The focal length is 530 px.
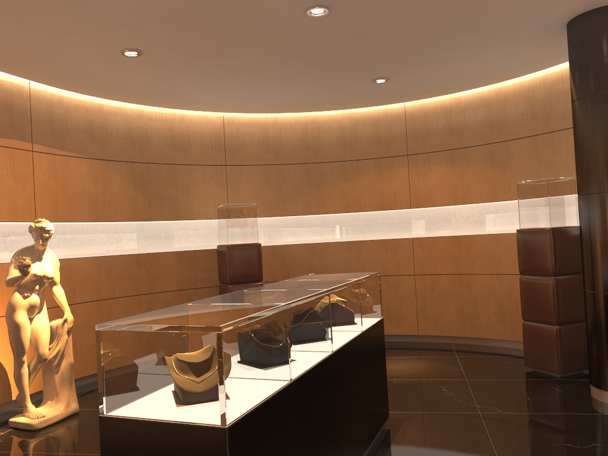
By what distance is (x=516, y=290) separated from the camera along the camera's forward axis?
6522 millimetres

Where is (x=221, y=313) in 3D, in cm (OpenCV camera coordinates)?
(-36, 37, 231)

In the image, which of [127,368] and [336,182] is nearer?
[127,368]

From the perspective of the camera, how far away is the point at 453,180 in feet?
23.0

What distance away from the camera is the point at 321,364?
2.88 m

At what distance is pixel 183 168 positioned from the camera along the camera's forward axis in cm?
704

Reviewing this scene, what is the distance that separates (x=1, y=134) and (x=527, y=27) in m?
5.09

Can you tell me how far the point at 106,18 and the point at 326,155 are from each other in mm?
4006

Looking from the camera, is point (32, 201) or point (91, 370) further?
point (91, 370)

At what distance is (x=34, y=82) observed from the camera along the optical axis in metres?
5.60

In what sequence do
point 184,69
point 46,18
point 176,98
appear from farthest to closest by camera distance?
point 176,98, point 184,69, point 46,18

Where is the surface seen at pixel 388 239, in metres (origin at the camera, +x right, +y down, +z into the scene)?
(1.18, 0.16, 7.41)

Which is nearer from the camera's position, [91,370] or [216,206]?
[91,370]

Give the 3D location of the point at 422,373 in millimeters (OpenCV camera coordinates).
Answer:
(1281, 1570, 5693)

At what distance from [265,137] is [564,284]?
14.1ft

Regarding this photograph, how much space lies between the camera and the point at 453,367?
5.87m

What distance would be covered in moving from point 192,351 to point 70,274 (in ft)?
14.6

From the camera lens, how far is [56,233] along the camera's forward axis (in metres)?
5.74

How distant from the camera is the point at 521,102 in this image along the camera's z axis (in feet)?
21.0

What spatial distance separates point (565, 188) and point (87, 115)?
211 inches

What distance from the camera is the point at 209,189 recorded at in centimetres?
721

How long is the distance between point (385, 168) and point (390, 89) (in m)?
1.26

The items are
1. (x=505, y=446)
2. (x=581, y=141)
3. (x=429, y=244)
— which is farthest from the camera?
(x=429, y=244)
